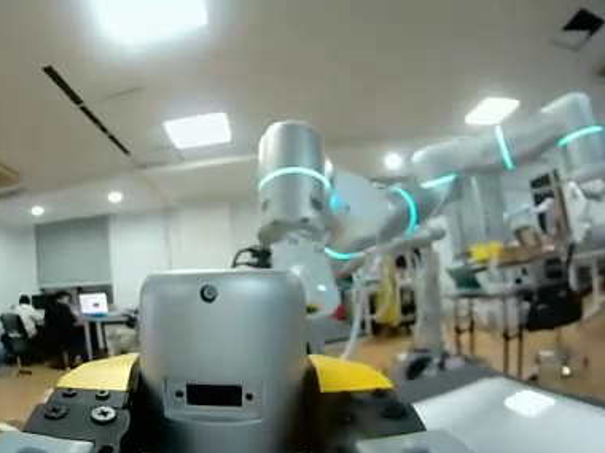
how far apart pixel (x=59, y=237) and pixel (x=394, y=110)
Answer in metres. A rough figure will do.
About 5.08 m.

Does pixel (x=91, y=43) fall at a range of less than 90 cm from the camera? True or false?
False.

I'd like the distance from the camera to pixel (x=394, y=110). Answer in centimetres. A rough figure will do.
About 355 cm.

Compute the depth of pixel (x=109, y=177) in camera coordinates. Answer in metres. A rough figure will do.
About 3.62 m.

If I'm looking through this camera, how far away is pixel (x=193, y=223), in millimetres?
About 4745 mm.

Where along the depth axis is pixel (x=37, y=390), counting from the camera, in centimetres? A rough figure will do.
About 251 cm.

